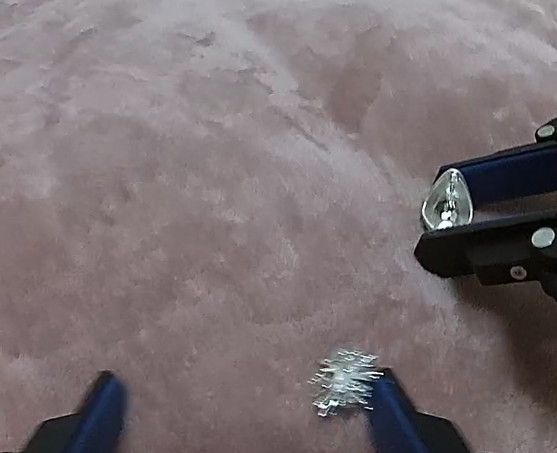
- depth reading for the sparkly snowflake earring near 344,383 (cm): 11
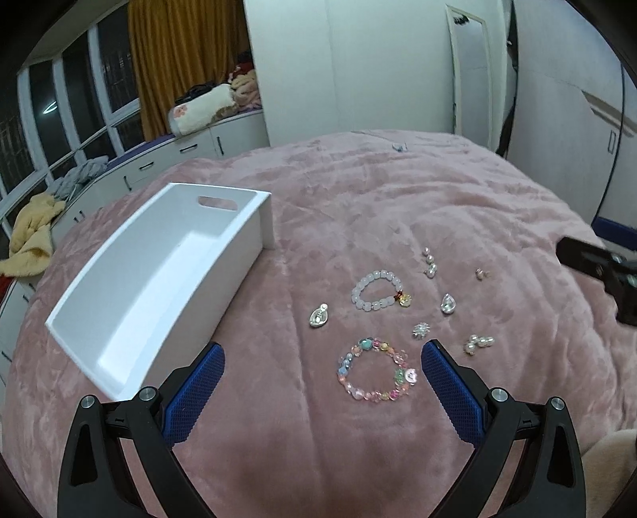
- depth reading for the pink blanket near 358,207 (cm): 43
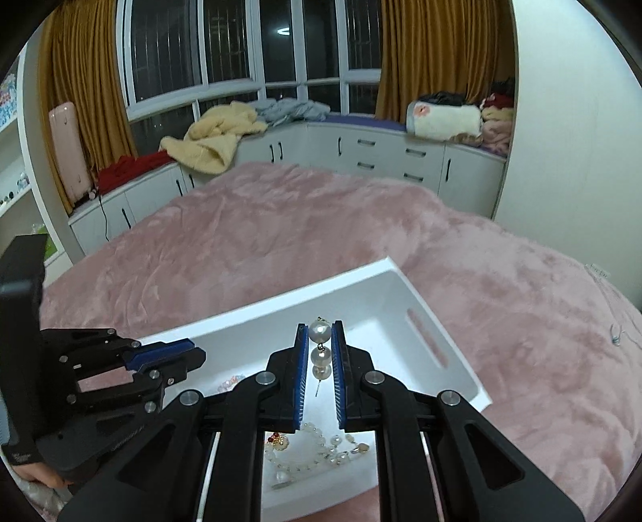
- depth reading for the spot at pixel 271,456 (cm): 20
